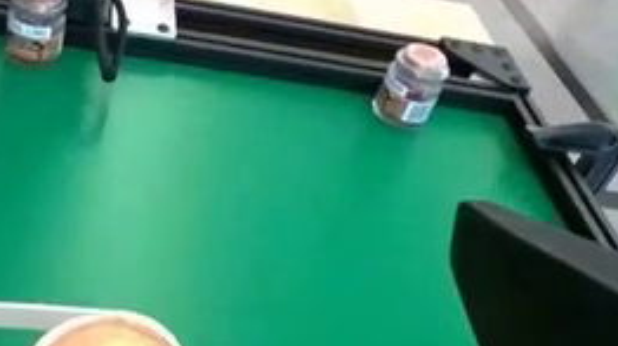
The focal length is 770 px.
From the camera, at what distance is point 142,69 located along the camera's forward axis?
1.872 ft

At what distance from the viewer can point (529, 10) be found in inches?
118.06

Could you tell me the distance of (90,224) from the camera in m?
0.44

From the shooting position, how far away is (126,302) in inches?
16.07

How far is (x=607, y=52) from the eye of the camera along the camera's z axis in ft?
9.52

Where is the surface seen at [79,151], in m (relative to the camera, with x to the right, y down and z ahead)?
(-0.149, -0.013, 0.482)

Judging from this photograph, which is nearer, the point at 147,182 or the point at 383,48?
the point at 147,182

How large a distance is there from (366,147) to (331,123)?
0.03 metres

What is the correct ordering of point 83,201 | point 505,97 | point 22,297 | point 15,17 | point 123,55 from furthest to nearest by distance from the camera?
point 505,97 → point 123,55 → point 15,17 → point 83,201 → point 22,297

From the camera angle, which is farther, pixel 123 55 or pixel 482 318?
pixel 123 55

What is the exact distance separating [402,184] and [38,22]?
0.28m

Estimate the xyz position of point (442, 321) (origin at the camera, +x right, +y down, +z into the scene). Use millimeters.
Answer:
(73, 85, 478)

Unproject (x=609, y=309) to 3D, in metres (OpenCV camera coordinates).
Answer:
(0.029, 0.013, 0.087)

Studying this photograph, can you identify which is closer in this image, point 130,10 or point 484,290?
point 484,290

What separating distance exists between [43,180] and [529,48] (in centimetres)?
249.8

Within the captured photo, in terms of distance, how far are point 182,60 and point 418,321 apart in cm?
26.3

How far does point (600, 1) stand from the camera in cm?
324.7

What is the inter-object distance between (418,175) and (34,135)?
27.2cm

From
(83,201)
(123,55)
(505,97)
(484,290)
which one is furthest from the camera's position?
(505,97)

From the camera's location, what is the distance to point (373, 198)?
54.1 cm

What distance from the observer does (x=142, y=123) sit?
523 mm

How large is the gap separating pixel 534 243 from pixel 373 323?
366 millimetres

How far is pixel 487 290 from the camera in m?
0.11
